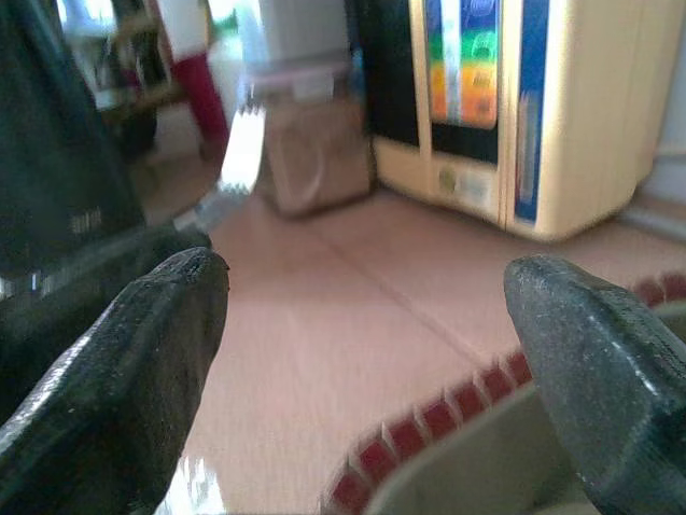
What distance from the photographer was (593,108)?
276 mm

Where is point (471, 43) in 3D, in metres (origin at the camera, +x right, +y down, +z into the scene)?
(0.089, -0.149, 0.296)

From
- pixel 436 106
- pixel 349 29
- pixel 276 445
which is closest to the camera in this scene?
pixel 276 445

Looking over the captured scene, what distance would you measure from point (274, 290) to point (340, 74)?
219 mm

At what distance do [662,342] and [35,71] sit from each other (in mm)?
444

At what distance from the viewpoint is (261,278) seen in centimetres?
37.0

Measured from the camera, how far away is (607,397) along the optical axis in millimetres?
66

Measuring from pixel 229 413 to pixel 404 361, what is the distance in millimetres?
105

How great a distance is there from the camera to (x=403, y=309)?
302mm

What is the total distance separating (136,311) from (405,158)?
36.9 centimetres

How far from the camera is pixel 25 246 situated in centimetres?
36.9

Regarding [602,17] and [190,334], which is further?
[602,17]

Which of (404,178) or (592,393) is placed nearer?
(592,393)

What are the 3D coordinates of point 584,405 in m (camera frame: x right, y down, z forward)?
(0.040, 0.025, 0.072)

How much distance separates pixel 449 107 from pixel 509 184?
7.8cm

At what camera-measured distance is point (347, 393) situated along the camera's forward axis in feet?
0.797

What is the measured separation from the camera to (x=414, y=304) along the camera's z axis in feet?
1.003

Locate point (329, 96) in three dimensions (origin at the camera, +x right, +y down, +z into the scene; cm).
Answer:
(-1.4, -15.3, 40.6)

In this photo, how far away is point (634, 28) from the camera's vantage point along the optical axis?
26.9 cm

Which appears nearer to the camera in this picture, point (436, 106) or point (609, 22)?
point (609, 22)

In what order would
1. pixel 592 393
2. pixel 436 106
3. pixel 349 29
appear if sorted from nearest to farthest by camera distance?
pixel 592 393
pixel 436 106
pixel 349 29

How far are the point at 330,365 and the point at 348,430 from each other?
4.9cm

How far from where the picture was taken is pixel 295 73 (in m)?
0.401
